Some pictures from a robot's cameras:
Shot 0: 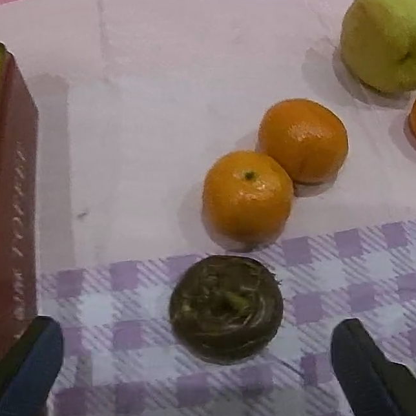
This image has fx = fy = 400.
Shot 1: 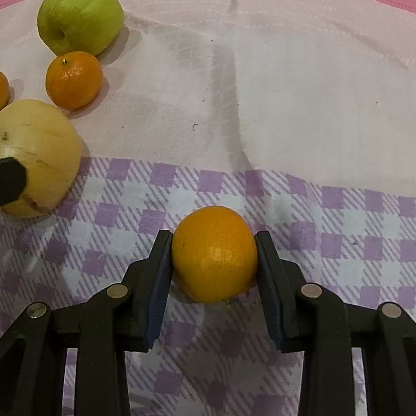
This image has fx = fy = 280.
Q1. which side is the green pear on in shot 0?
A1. Right

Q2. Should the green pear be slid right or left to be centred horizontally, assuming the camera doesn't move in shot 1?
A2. Right

